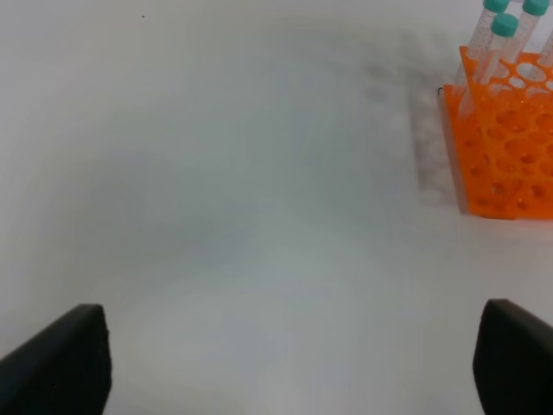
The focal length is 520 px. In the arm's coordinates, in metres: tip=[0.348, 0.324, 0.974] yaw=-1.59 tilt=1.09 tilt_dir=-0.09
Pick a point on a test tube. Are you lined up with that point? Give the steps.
Test tube: at (505, 23)
Where the gripper would land if lowered vertically: below the picture
Offset right in the picture: about 0.199 m
Offset up in the picture: about 0.336 m
Picture right, in the arm's axes = (cos(yaw), sin(yaw)) = (cos(-1.59), sin(-1.59)) = (-0.019, -1.000)
Picture up, in the arm's axes = (-sin(yaw), cos(yaw)) = (1.000, -0.019)
Move = offset right * picture right + offset up * picture up = 0.199 * (-0.019, -1.000) + 0.336 * (1.000, -0.019) = (0.332, -0.205) m
Target = tip + move = (0.348, 0.324) + (0.332, -0.205) = (0.680, 0.119) m
Length of the move = sqrt(0.332^2 + (-0.205)^2) = 0.390 m
Lined up (within 0.02 m)? 0.390 >= 0.02, so no
